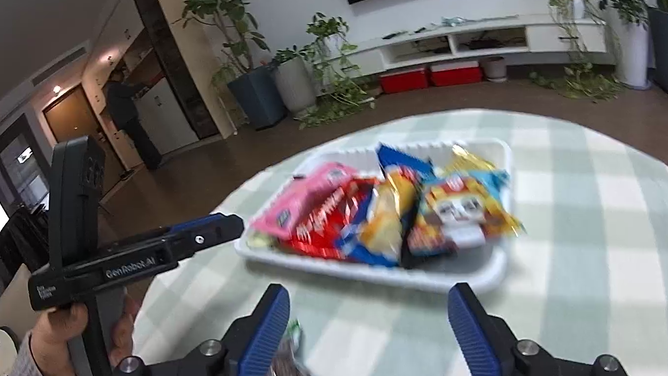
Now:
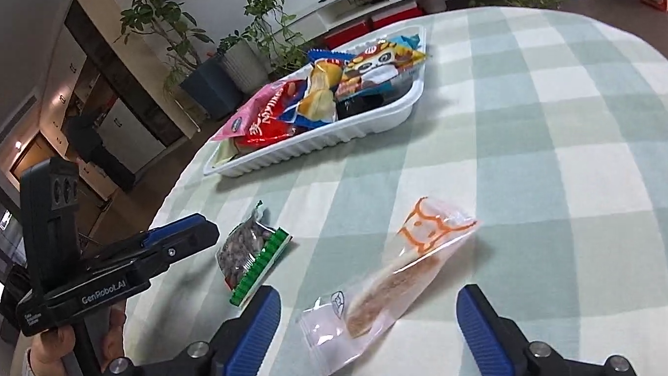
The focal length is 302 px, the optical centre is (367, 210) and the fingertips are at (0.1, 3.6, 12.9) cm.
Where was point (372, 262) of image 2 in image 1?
out of view
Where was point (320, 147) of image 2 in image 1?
[374, 282]
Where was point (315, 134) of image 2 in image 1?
[373, 275]
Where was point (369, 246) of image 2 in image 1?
out of view
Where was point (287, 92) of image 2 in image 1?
[347, 196]
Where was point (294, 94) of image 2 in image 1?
[355, 202]
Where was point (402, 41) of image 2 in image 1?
[492, 185]
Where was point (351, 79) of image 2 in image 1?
[429, 227]
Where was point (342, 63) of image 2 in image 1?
[417, 179]
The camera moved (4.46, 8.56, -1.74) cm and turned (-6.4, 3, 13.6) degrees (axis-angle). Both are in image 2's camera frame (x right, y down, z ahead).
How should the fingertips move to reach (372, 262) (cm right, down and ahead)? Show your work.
Match in image 1: out of view, so can't triangulate
Depth ≈ 17.2 cm
Right of the camera = (x − centre x) × depth ÷ focal length = (372 − 367) × 17.2 ÷ 302 = 0.3 cm
Down from the camera = (y − centre y) × depth ÷ focal length = (262 − 210) × 17.2 ÷ 302 = 3.0 cm
Offset = (right, down, depth) − fingertips = (0.3, 3.0, 17.2) − (0.1, 3.6, 12.9) = (0.2, -0.6, 4.3) cm
If I closed now, would that point be between the fingertips? no
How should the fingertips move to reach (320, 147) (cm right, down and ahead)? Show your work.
Match in image 1: (374, 282)
Lens distortion: small
Without the rotation = (374, 282) rotated by (6.4, -3, -13.6) degrees = (371, 246)
Disparity in y = 246 − 147 = 99 px
Pixels from centre = 246 − 210 = 36 px
Depth = (focal length × move down − pixels from centre × move ahead) ÷ disparity = (302 × 8.56 − 36 × (-1.74)) ÷ 99 = (2585.12 − (-62.64)) ÷ 99 = 2647.76 ÷ 99 = 26.7 cm
Right of the camera ≈ -4.2 cm
Down from the camera ≈ -5.8 cm
Offset = (right, down, depth) − fingertips = (-4.2, -5.8, 26.7) − (0.1, 3.6, 12.9) = (-4.3, -9.4, 13.8) cm
If I closed now, would that point be between the fingertips? no
